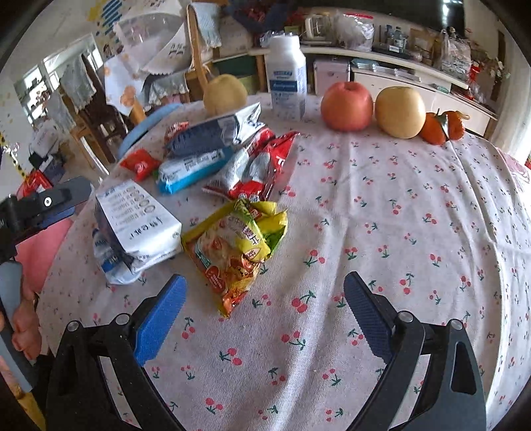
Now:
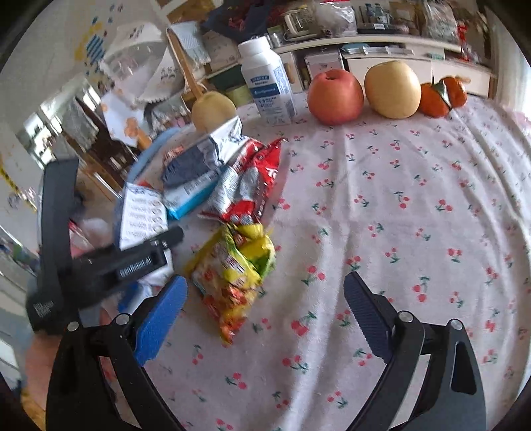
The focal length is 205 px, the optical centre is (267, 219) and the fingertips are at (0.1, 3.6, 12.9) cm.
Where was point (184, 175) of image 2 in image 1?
[196, 147]
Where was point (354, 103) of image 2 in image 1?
[364, 116]
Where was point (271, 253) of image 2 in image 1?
[285, 230]
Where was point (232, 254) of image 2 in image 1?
[249, 225]
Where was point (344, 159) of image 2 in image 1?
[348, 163]
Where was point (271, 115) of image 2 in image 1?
[283, 110]
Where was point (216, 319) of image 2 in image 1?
[218, 291]
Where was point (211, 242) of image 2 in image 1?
[218, 214]
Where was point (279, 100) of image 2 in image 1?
[296, 97]
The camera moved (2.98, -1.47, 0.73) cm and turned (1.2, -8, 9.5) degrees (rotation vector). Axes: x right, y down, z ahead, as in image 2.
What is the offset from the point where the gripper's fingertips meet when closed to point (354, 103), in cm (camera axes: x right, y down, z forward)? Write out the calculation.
In image 1: (364, 116)
Lens distortion: large, but it mostly cancels out here
With the camera's turn undone = (364, 116) rotated by (-1.2, 8, -9.5) degrees = (380, 96)
Parallax in x = 380 − 354 = 26 px
Pixels from centre = 380 − 267 = 113 px
Depth = (focal length × move right − pixels from centre × move ahead) / parallax = (205 × 2.98 − 113 × 0.73) / 26 = (610.9 − 82.49) / 26 = 528.41 / 26 = 20.3 cm
Right of the camera ≈ 10.6 cm
Down from the camera ≈ -14.1 cm
From the fingertips = (right, down, depth) − fingertips = (10.6, -14.1, 20.3) − (0.1, 3.6, 12.9) = (10.5, -17.7, 7.4) cm
Between the fingers? no
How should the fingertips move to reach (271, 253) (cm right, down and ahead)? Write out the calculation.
In image 1: (285, 230)
Lens distortion: small
With the camera's turn undone = (285, 230) rotated by (-1.2, 8, -9.5) degrees = (316, 229)
Parallax in x = 316 − 271 = 45 px
Pixels from centre = 316 − 267 = 49 px
Depth = (focal length × move right − pixels from centre × move ahead) / parallax = (205 × 2.98 − 49 × 0.73) / 45 = (610.9 − 35.77) / 45 = 575.13 / 45 = 12.8 cm
Right of the camera = (x − centre x) × depth / focal length = (271 − 267) × 12.8 / 205 = 0.2 cm
Down from the camera = (y − centre y) × depth / focal length = (253 − 219) × 12.8 / 205 = 2.1 cm
From the fingertips = (right, down, depth) − fingertips = (0.2, 2.1, 12.8) − (0.1, 3.6, 12.9) = (0.1, -1.5, -0.1) cm
Between the fingers? maybe
